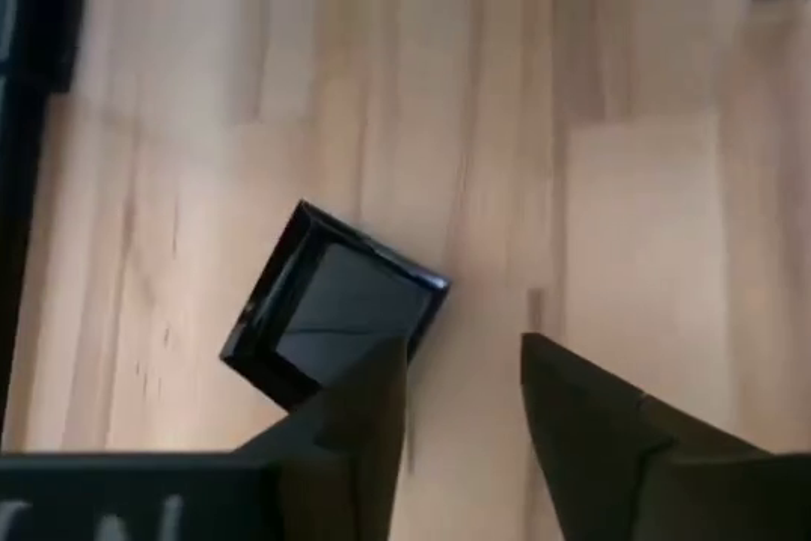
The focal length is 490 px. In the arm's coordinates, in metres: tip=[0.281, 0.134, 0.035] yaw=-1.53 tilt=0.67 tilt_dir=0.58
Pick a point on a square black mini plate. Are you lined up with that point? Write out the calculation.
Square black mini plate: at (336, 306)
Where the gripper would land if it went straight down: (511, 365)
Gap right in the image ≈ -0.056 m
Gap up in the image ≈ 0.019 m
Image right, in the arm's axes = (cos(yaw), sin(yaw)) = (cos(-1.53), sin(-1.53)) = (0.041, -0.999)
Image up, in the arm's axes = (-sin(yaw), cos(yaw)) = (0.999, 0.041)
Move = gap right × image right + gap up × image up = -0.056 × (0.041, -0.999) + 0.019 × (0.999, 0.041) = (0.017, 0.057) m
Target = tip + move = (0.281, 0.134) + (0.017, 0.057) = (0.298, 0.191) m
Length of the move = √(0.017² + 0.057²) = 0.059 m
Lined up (within 0.02 m)? 0.059 ≥ 0.02, so no
